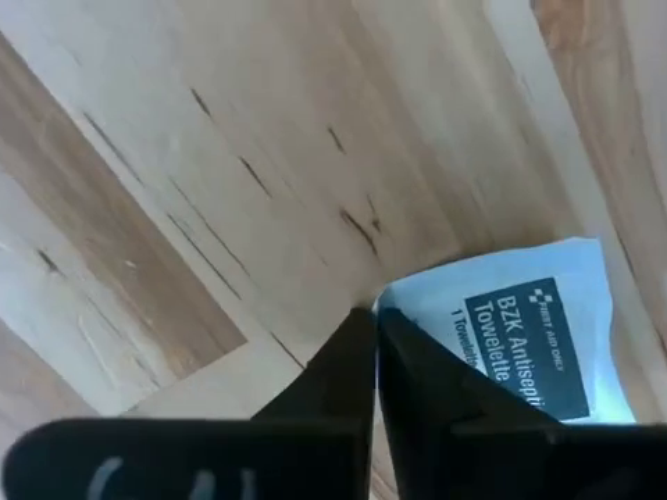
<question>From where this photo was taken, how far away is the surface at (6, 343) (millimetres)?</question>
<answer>101 millimetres</answer>
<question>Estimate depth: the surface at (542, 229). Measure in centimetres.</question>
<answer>10.0 centimetres</answer>
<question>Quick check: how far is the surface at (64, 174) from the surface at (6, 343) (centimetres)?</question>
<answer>4.3 centimetres</answer>
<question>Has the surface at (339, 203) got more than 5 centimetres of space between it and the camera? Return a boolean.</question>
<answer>true</answer>
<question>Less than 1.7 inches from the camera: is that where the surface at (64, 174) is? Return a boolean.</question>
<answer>false</answer>
